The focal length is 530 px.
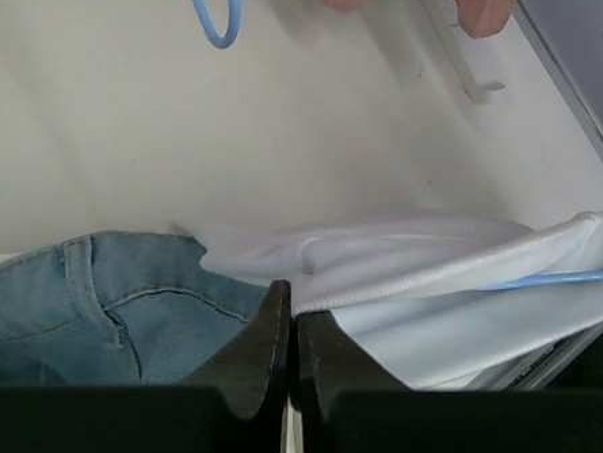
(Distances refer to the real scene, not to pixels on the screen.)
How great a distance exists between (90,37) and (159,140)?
11.1cm

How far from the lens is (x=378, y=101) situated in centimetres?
55.1

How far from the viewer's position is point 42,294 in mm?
236

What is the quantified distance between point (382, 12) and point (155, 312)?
472mm

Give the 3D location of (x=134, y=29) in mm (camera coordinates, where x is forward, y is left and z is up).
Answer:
(480, 152, 180)

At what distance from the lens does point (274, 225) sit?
47.8cm

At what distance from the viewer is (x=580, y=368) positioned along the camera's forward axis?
540mm

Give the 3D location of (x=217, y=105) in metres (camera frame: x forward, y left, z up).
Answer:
(0.489, 0.078, 0.112)

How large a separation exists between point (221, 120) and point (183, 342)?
0.302 meters

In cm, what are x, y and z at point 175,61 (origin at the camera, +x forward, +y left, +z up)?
(48.5, 11.6, 15.1)

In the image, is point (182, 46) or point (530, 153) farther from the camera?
point (530, 153)

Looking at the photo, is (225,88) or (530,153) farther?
(530,153)

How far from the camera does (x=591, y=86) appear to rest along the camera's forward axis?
2.226 feet

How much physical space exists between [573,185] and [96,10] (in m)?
0.543

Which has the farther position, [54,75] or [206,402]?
[54,75]

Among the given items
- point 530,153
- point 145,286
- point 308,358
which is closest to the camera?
point 308,358

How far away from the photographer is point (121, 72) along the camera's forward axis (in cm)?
46.6

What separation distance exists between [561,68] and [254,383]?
0.714m

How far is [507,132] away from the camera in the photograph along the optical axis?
600 mm

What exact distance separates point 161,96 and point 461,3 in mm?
267

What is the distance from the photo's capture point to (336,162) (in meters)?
0.516

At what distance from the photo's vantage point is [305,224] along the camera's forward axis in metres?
0.486

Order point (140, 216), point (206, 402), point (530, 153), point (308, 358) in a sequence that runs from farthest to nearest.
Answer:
point (530, 153) → point (140, 216) → point (308, 358) → point (206, 402)
